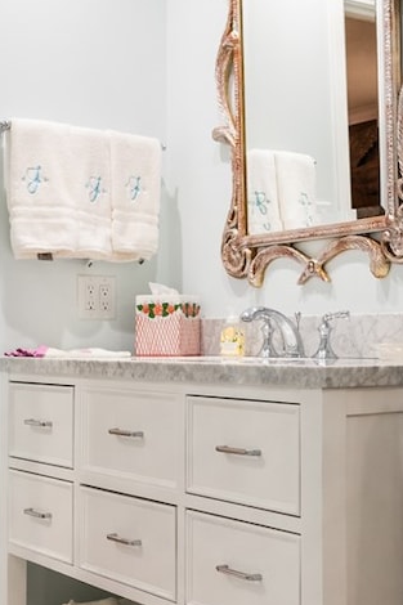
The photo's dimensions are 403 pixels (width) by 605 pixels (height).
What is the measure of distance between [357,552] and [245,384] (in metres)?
0.34

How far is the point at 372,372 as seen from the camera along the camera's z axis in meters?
1.57

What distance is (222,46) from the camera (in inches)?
105

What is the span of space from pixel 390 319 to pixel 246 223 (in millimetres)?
604

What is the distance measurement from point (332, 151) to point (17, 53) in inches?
36.1

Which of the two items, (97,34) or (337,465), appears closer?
(337,465)

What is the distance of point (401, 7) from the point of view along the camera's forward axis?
83.5 inches

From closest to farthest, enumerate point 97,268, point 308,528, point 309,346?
point 308,528 < point 309,346 < point 97,268

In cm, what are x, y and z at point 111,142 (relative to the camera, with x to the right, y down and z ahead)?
(-24, -43, 269)

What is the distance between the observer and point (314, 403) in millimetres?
1520

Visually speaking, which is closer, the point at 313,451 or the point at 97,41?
the point at 313,451

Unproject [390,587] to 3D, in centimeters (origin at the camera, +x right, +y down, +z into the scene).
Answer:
(32, 48, 160)

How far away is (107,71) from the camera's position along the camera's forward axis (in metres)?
2.83

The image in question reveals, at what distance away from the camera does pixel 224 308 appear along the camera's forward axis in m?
2.70

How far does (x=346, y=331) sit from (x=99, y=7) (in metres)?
1.24

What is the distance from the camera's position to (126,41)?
9.43 ft

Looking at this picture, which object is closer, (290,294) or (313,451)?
(313,451)

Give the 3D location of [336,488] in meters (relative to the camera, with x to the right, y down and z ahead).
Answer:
(0.21, 0.29, 1.52)

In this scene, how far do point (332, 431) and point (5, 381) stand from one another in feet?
3.89

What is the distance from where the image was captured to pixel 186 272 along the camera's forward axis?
287 centimetres

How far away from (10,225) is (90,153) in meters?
0.30

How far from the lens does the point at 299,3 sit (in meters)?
2.42

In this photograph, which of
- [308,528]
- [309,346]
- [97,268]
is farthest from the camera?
[97,268]
